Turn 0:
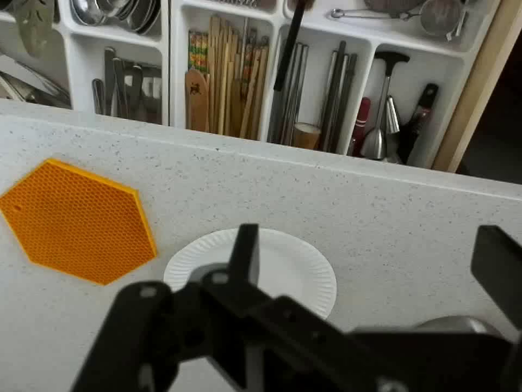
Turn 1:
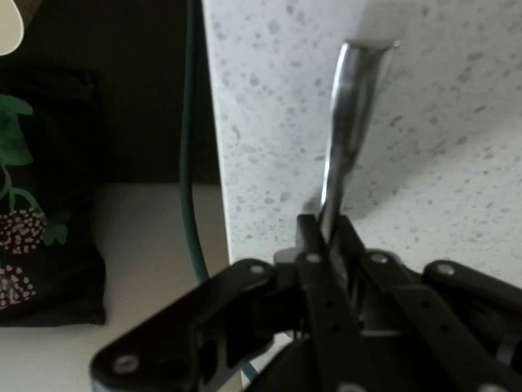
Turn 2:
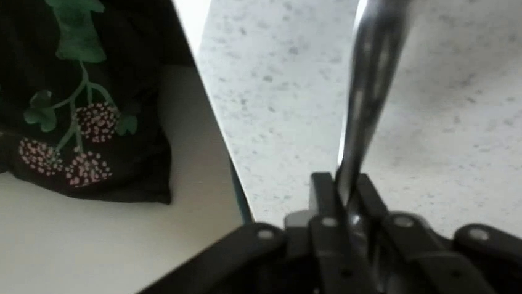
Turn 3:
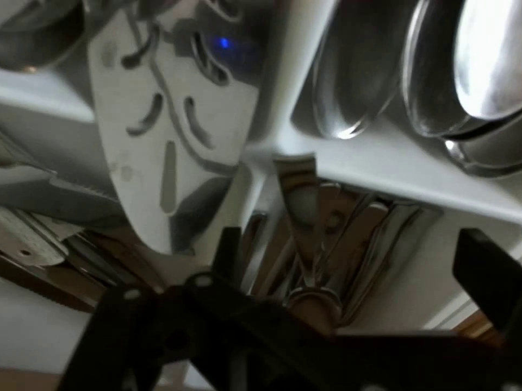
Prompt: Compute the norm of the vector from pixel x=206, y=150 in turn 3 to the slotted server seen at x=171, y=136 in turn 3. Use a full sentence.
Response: The Euclidean distance from pixel x=206, y=150 in turn 3 to the slotted server seen at x=171, y=136 in turn 3 measures 11 millimetres.

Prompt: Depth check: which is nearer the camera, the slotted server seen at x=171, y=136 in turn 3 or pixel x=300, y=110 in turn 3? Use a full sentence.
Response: Between the slotted server seen at x=171, y=136 in turn 3 and pixel x=300, y=110 in turn 3, the one more in the foreground is the slotted server seen at x=171, y=136 in turn 3.

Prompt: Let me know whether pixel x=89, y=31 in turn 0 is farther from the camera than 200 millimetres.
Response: Yes.

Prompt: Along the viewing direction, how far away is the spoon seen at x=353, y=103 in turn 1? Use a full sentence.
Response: The spoon seen at x=353, y=103 in turn 1 is at a depth of 121 millimetres.

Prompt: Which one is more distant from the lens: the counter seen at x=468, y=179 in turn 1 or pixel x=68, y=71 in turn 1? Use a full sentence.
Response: Between the counter seen at x=468, y=179 in turn 1 and pixel x=68, y=71 in turn 1, the greater distance from the camera belongs to pixel x=68, y=71 in turn 1.

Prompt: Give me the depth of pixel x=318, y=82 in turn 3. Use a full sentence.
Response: Measured from the camera, pixel x=318, y=82 in turn 3 is 137 millimetres away.

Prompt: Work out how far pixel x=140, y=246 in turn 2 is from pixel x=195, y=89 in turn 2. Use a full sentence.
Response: Going straight from pixel x=140, y=246 in turn 2 to pixel x=195, y=89 in turn 2 covers 288 millimetres.

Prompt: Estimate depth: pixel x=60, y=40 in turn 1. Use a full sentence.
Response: Along the camera's viewing axis, pixel x=60, y=40 in turn 1 is 496 millimetres out.

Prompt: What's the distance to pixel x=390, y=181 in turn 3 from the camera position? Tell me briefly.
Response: The depth of pixel x=390, y=181 in turn 3 is 153 millimetres.

